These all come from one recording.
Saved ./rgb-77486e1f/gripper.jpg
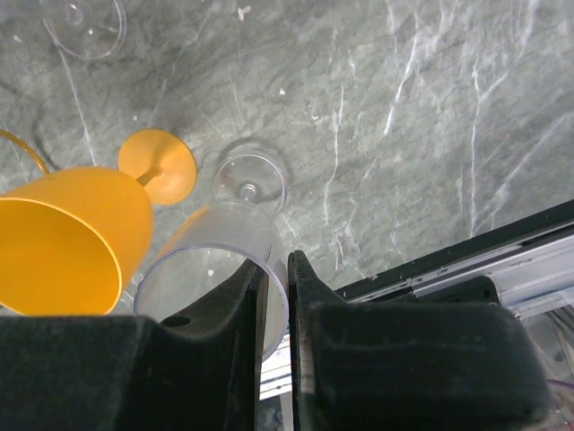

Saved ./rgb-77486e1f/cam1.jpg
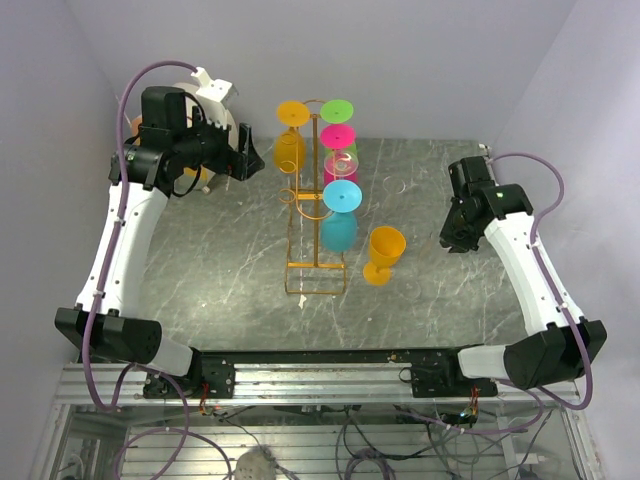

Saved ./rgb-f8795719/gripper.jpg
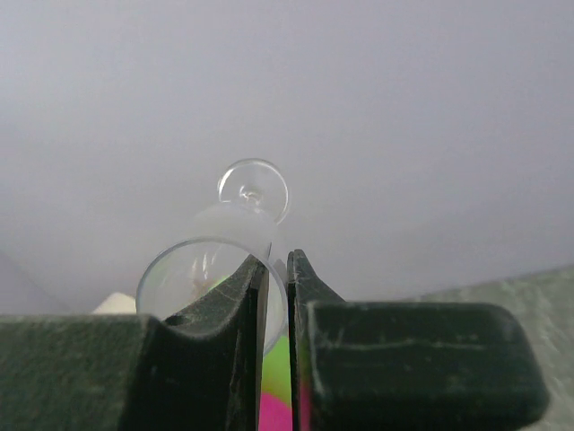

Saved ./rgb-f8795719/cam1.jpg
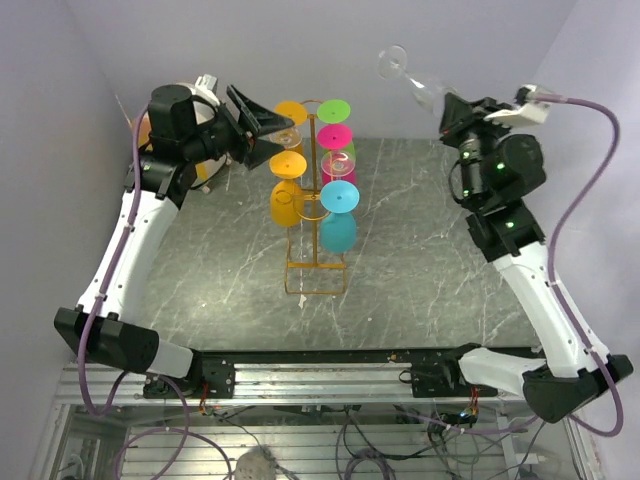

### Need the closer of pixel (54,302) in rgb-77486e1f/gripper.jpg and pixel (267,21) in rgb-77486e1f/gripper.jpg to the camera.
pixel (54,302) in rgb-77486e1f/gripper.jpg

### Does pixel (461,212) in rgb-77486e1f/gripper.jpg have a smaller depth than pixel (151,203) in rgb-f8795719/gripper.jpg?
yep

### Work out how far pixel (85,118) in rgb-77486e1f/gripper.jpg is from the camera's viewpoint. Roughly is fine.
about 12 in

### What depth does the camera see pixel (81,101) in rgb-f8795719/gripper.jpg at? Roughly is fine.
about 22 in

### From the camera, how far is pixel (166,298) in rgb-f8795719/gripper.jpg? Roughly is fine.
about 6 in

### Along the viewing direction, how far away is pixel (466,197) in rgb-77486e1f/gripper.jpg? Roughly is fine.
about 13 in

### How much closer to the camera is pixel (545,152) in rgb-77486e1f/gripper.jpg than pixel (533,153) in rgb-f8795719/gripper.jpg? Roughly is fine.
8 in

